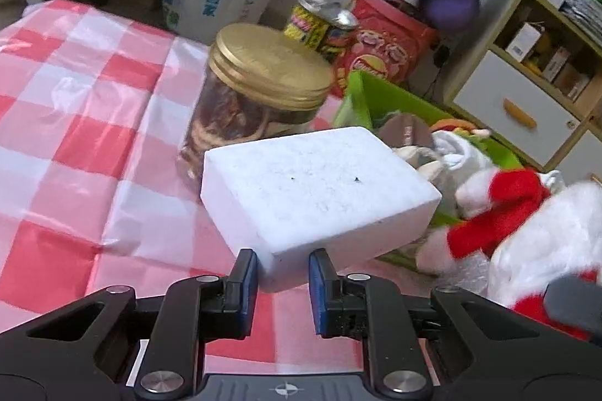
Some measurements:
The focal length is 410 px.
1. Relative to the photo, should the Santa plush be pushed down or up so it arrives at the gold-lidded jar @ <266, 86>?
Options: up | down
up
2. The Santa plush stays where it is. Does the white sponge block @ <334, 190> need to be moved left or right to reach it?
Options: right | left
right
3. Horizontally, relative to the gold-lidded jar, is the Santa plush left or right in the picture?
Options: right | left
right
4. is the gold-lidded jar closer to the camera than the Santa plush or farther? one word please
Options: farther | closer
farther
